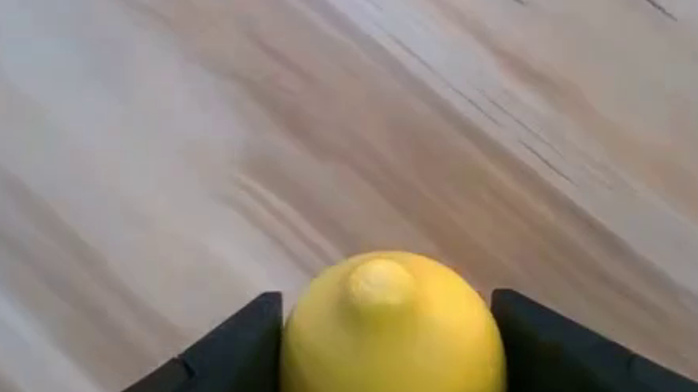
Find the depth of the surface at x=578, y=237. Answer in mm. Approximately 126 mm.
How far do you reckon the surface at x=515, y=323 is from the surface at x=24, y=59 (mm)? That's roughly 174 mm.
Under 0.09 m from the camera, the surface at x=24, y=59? no
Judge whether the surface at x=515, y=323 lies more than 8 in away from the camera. no
